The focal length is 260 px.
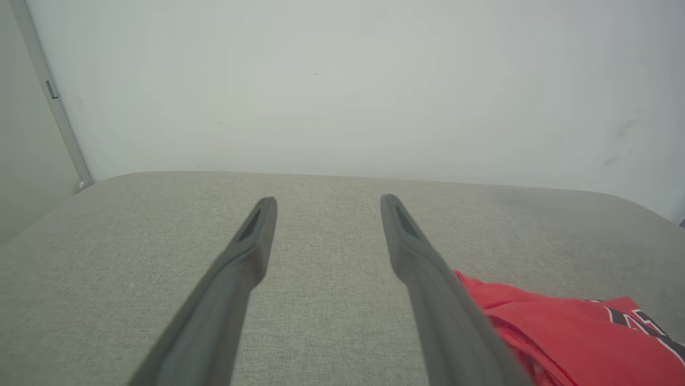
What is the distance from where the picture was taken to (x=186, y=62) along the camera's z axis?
543mm

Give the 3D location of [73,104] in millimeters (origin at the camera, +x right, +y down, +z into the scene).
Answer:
(-602, -178, 566)

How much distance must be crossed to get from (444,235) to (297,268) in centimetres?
20.1

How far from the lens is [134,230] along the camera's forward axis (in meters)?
0.314

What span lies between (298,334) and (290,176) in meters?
0.308

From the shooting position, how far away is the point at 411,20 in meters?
0.533

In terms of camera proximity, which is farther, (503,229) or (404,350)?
(503,229)

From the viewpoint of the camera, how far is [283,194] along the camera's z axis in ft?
1.375

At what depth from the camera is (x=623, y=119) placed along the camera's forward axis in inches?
26.51

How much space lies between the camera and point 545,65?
59.4cm

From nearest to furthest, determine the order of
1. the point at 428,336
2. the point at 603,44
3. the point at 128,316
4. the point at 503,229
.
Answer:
the point at 428,336
the point at 128,316
the point at 503,229
the point at 603,44

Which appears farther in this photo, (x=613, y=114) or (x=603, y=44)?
(x=613, y=114)

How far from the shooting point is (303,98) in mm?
592

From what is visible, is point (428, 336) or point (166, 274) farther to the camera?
point (166, 274)

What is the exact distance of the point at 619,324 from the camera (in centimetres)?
22.7

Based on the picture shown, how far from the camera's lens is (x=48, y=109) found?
530 millimetres

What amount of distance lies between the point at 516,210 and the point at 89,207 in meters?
0.651

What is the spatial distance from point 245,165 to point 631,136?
1.066 metres

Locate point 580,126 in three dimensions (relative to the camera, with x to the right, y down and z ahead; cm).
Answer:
(63.5, -15.1, 67.4)

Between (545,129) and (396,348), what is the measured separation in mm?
716

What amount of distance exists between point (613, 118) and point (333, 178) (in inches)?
30.82

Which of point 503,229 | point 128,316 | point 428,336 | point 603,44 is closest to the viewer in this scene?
point 428,336

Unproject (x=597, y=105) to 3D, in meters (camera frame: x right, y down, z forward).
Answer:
(0.662, -0.200, 0.650)
